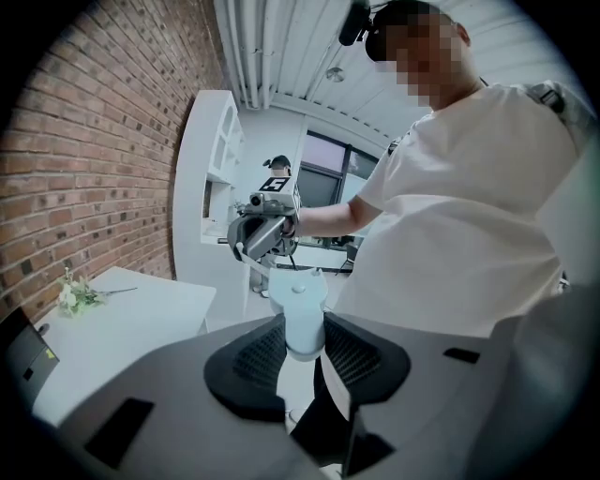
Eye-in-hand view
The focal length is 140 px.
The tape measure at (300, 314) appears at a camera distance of 11 cm.
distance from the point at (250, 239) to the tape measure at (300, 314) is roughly 13 cm
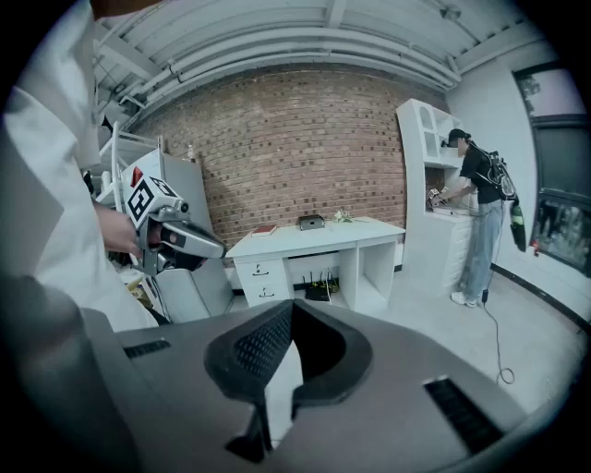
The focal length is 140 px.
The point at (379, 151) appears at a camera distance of 120 cm.
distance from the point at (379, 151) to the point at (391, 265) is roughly 114 cm
